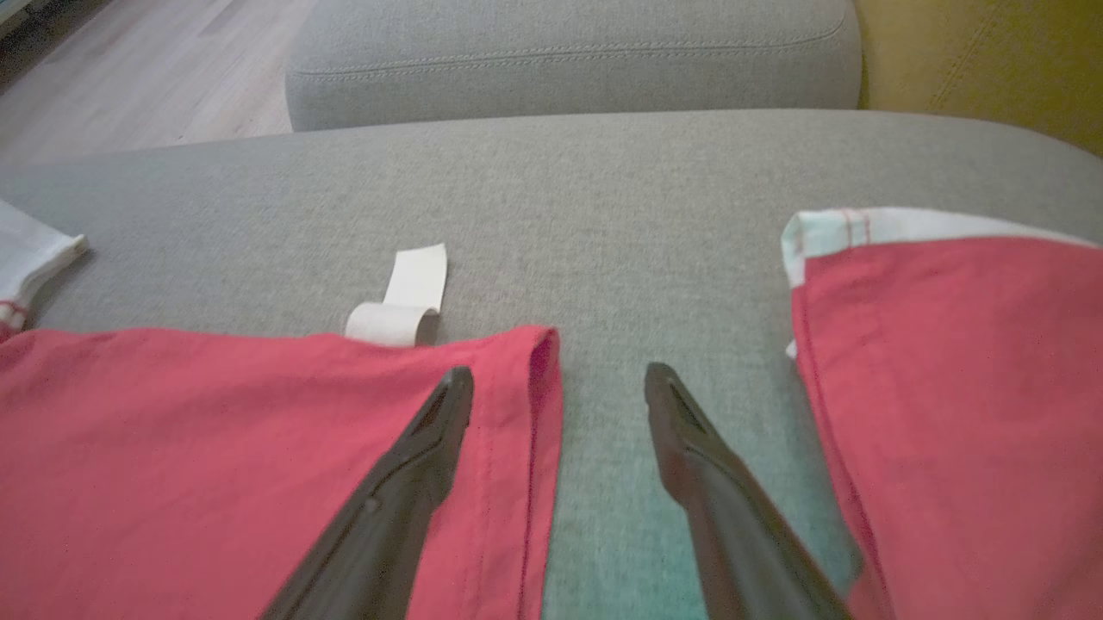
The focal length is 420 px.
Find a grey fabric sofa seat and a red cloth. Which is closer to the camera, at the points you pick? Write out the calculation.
Grey fabric sofa seat: at (400, 61), depth ≈ 36.5 cm
Red cloth: at (193, 442), depth ≈ 15.0 cm
Comparison: 15.0 < 36.5
Answer: red cloth
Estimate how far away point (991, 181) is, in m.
0.195
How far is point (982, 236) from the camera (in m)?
0.109
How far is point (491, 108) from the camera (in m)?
0.369
